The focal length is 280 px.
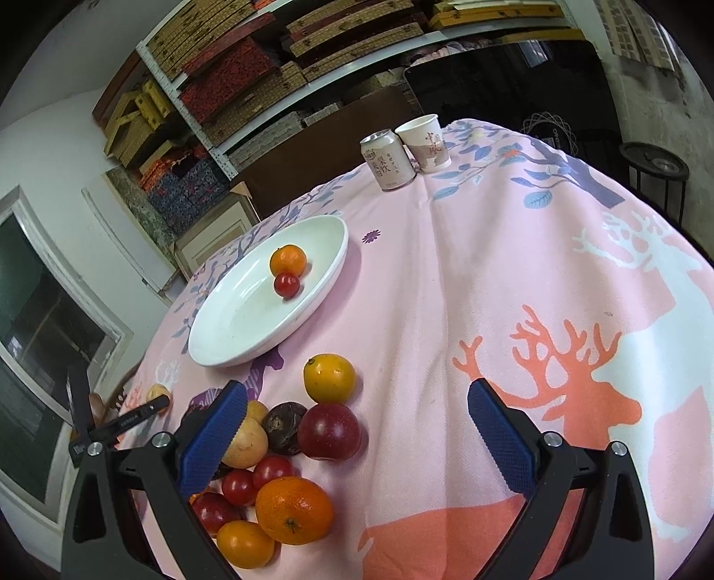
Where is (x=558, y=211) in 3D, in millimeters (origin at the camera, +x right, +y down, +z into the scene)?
(183, -85, 192)

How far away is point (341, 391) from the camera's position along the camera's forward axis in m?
0.176

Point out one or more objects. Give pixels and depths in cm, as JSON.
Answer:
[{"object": "paper cup", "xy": [426, 142], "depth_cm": 35.1}, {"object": "plate", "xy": [241, 321], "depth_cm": 34.1}, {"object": "drink can", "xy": [392, 159], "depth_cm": 37.4}]

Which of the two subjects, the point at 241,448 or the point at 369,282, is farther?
the point at 369,282

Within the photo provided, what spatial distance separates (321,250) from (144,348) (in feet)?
4.441

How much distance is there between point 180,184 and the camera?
1.213 meters

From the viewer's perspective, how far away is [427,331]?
7.53 inches

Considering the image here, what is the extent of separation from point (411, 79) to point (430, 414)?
1096 mm

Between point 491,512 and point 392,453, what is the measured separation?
0.218ft

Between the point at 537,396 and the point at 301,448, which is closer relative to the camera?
the point at 537,396

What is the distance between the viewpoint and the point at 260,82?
0.819 m

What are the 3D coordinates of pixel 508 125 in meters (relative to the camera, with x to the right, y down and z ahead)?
(0.606, -0.729, 0.817)

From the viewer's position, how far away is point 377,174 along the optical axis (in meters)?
0.399

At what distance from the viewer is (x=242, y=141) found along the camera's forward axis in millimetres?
1076

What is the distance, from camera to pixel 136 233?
116.4 centimetres

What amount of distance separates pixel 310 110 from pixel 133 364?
1507 millimetres

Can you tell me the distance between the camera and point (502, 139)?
32.8 cm

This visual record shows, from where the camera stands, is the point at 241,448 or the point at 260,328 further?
the point at 260,328
